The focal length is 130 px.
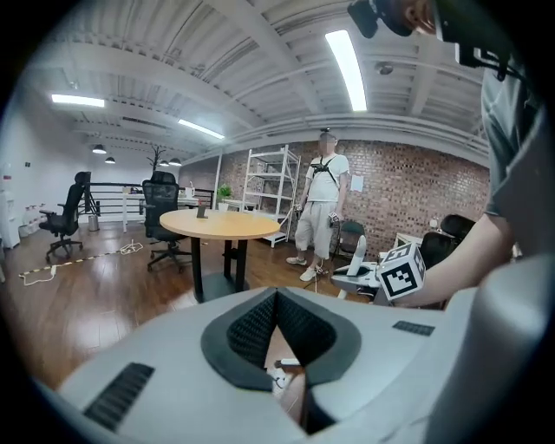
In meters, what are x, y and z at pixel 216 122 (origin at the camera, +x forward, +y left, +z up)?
(4.606, 2.817, 4.301)

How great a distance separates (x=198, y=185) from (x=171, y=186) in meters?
7.160

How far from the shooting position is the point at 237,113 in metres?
3.523

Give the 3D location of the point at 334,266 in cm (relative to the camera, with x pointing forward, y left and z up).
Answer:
(317.1, -138.0, -118.3)

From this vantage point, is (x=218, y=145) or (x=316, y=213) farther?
(x=218, y=145)

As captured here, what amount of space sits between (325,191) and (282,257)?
6.678ft

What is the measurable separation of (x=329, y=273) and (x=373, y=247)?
5.750 feet

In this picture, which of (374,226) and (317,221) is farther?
(374,226)

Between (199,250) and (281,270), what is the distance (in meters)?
1.719

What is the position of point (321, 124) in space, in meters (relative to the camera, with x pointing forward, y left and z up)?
(3.341, -1.209, 2.911)

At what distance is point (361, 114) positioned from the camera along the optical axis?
248.1 centimetres

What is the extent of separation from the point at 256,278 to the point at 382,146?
4724mm

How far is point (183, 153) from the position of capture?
7824mm

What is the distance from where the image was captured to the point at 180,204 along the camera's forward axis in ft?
10.871

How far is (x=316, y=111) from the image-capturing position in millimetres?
2998

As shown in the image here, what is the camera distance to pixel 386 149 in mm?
2906

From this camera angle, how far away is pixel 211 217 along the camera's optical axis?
5.052 feet

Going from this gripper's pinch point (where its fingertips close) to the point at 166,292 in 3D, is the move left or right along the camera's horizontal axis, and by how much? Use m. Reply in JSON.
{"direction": "left", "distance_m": 1.647}

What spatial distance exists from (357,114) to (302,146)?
6.906 feet

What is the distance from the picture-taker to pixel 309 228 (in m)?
2.654

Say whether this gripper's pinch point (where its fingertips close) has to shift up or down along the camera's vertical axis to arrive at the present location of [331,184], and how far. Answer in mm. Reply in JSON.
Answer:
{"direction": "up", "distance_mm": 704}

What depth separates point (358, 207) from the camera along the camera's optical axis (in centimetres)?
350.5

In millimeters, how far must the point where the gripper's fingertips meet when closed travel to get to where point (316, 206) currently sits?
2376

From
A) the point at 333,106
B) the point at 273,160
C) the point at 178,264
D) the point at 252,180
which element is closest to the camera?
the point at 178,264

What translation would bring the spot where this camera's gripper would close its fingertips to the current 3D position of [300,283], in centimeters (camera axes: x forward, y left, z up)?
(220.7, -35.7, -111.3)

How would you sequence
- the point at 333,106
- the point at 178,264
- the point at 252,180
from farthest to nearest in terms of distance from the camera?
the point at 252,180, the point at 333,106, the point at 178,264

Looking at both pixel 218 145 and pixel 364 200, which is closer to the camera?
pixel 364 200
